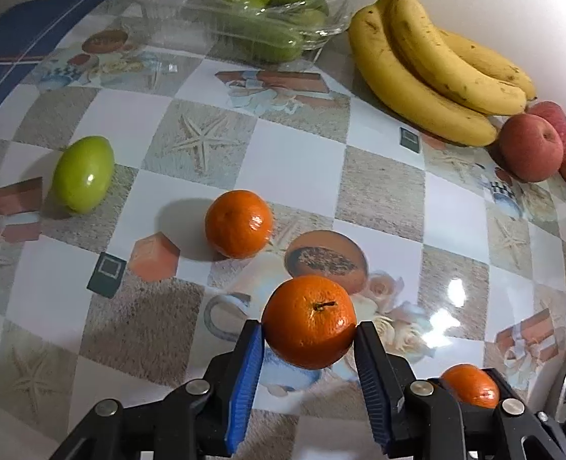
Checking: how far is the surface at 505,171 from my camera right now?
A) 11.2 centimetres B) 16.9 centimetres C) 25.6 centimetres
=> C
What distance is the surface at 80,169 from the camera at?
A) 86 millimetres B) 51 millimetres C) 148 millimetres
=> C
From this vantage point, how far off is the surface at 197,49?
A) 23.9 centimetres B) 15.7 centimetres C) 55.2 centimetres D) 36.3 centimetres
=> A
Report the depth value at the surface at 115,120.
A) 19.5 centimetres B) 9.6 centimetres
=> A
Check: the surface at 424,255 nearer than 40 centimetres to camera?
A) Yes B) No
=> A
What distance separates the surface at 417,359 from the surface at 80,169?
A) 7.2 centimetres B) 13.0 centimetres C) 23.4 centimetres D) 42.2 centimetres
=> C
